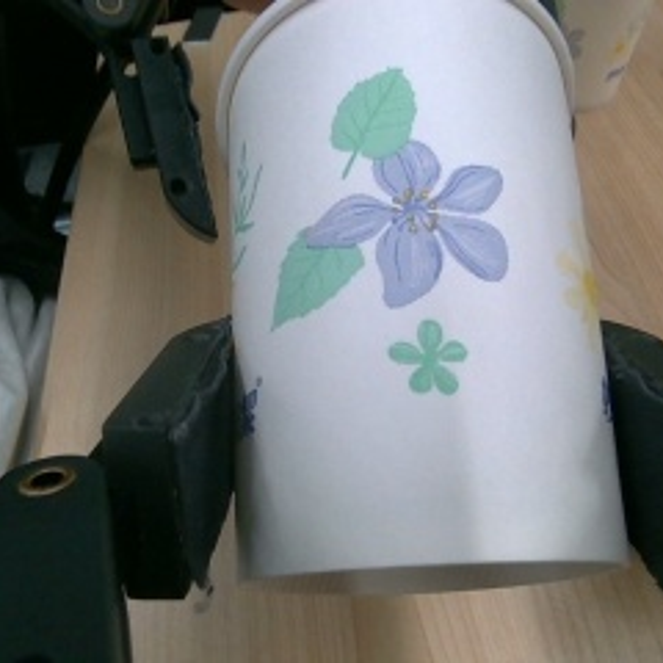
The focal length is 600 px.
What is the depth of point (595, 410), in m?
0.08
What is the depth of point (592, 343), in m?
0.08
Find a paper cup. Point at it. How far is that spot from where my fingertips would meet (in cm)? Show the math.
Where the fingertips would meet: at (408, 366), depth ≈ 11.2 cm
Paper cup: at (429, 476), depth ≈ 7.0 cm
Forward = object depth - fingertip depth = 7.0 - 11.2 = -4.2 cm
Right of the fingertips ≈ -0.1 cm
Down from the fingertips ≈ 1.0 cm
Total distance = √(forward² + right² + down²) = √((-4.2)² + (-0.1)² + 1.0²) = 4.3 cm
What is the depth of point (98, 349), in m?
0.27
